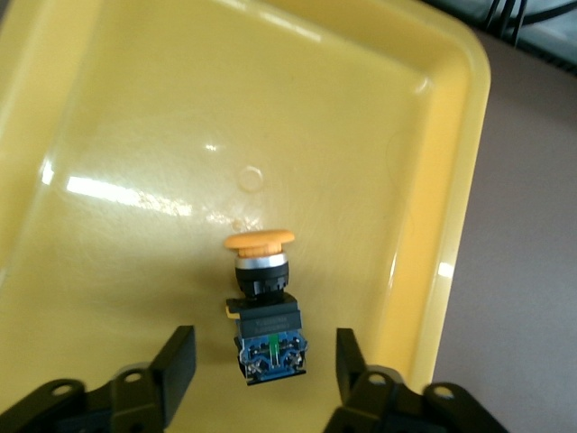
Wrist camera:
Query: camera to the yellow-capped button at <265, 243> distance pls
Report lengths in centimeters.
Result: 18.7 cm
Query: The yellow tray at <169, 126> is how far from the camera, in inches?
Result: 8.0 in
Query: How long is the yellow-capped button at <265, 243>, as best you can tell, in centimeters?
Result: 3.6 cm
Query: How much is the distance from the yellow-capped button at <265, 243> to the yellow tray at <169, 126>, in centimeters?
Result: 9.0 cm
